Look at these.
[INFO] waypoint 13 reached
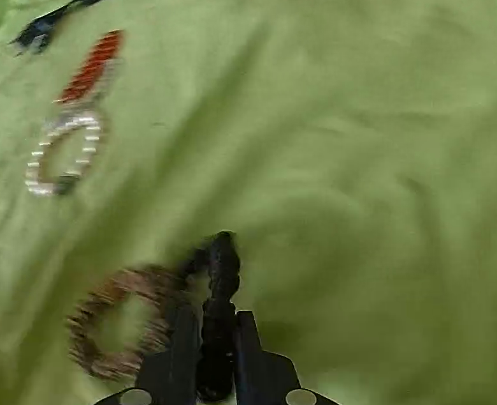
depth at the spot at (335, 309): 122 mm
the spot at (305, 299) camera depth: 128 mm
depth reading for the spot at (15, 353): 166 mm
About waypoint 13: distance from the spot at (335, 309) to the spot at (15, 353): 160 mm
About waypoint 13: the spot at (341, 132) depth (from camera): 150 mm
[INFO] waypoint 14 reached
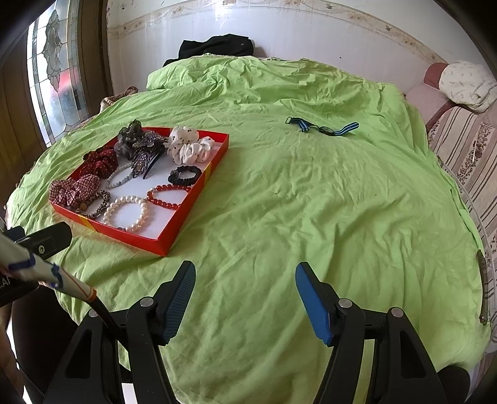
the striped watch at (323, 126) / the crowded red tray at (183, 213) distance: 471 mm
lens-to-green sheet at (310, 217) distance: 245 mm
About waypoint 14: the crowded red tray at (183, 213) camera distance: 220 mm
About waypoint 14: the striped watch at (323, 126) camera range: 480 mm
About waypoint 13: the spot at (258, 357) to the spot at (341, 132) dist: 94 mm
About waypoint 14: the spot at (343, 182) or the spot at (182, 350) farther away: the spot at (343, 182)
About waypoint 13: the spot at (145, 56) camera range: 247 mm
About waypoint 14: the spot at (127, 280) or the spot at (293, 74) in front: the spot at (127, 280)
